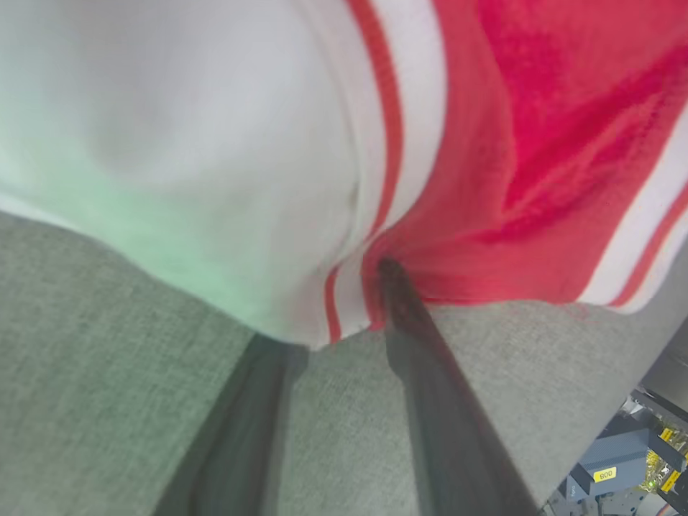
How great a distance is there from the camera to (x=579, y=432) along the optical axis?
0.136 meters

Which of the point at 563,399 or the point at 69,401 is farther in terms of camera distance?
the point at 563,399

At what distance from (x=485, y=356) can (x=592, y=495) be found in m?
0.334

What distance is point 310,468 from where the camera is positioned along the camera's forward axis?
105mm

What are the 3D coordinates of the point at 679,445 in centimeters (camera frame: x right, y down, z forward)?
(30.8, 17.4, 29.8)

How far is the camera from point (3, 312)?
76 millimetres

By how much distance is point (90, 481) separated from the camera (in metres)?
0.093

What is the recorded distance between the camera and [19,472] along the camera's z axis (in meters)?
0.089

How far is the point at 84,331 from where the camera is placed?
0.080 meters

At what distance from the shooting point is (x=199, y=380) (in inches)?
3.46

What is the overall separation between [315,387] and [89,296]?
0.188 feet

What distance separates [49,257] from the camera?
0.074m

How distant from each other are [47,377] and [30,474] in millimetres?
31

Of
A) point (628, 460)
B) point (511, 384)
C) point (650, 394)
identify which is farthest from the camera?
point (628, 460)

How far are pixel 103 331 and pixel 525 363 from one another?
12.4 centimetres

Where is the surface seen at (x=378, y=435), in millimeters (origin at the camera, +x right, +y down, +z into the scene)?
(10, 53, 106)

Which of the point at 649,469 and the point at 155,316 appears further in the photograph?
the point at 649,469

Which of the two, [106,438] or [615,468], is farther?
[615,468]

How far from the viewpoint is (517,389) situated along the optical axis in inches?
4.74

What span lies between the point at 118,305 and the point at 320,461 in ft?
0.231

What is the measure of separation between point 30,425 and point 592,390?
0.582 feet

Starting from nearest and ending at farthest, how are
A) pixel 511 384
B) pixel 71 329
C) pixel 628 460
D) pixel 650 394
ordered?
pixel 71 329
pixel 511 384
pixel 650 394
pixel 628 460

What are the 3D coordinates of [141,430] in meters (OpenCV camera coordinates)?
(-0.051, 0.043, 0.090)
